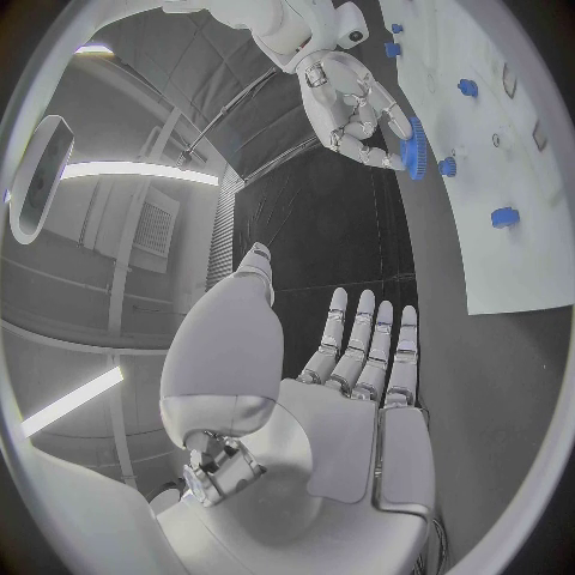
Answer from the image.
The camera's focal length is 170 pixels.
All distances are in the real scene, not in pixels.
est. distance the spot at 193,216 to the spot at 400,218 - 2.31 m
est. distance the spot at 198,167 to the spot at 264,191 - 1.63 m
est. distance the spot at 164,217 to the spot at 155,288 - 0.72 m
camera-to-spot at 193,216 distance - 1.93 m
the spot at 198,167 z-depth - 1.94 m
closer: the spot at 164,217 or the spot at 286,200 - The spot at 286,200
